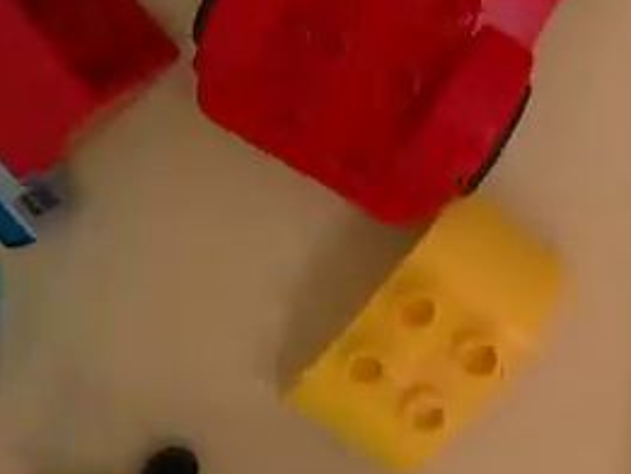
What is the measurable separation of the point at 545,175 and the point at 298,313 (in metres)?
0.062

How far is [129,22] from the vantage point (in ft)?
0.637

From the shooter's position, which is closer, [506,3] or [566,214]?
[506,3]

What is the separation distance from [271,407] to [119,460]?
0.041m

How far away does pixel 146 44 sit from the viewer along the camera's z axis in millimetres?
196

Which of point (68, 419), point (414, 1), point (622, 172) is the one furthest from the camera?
point (68, 419)

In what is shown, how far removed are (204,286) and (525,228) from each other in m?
0.073

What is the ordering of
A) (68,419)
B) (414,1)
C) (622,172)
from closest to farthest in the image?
(414,1)
(622,172)
(68,419)

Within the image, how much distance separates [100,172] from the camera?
0.213 m

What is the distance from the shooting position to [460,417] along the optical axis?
0.641 ft

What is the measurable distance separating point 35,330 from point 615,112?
0.459 ft

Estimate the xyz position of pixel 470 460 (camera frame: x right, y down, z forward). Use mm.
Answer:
(37, 53, 219)

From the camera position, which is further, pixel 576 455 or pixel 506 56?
pixel 576 455

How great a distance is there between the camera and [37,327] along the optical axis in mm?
223

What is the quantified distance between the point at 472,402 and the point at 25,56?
0.365 feet

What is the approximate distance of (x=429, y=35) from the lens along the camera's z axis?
177 mm

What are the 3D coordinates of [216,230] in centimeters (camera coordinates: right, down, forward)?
(-2.2, -0.1, 21.3)

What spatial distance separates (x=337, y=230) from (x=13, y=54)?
0.076m

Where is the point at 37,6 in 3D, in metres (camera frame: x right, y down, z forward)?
(-0.052, -0.043, 0.180)

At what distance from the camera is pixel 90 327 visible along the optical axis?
221mm

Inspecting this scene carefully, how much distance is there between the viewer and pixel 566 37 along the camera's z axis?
7.78 inches

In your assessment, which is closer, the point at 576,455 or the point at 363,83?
the point at 363,83

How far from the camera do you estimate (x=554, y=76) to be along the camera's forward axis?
0.199 metres
